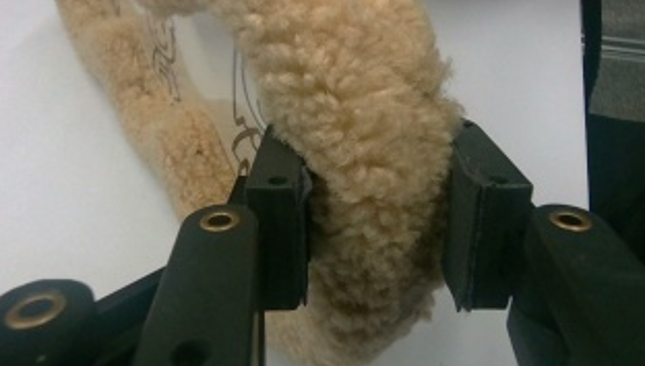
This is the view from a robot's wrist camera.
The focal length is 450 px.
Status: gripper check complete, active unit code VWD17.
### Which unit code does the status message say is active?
VWD17

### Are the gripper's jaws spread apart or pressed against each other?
Spread apart

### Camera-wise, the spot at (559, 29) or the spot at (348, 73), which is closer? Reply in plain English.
The spot at (348, 73) sits closer.

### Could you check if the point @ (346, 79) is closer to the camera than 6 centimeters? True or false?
False

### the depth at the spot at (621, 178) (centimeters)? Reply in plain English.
It's 27.1 centimeters away.

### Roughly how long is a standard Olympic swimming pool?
50 metres

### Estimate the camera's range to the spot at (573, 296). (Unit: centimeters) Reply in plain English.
About 6.3 centimeters.

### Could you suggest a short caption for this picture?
Fuzzy tan object between black gripper jaws

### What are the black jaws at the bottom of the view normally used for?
They are used for gripping and holding objects.

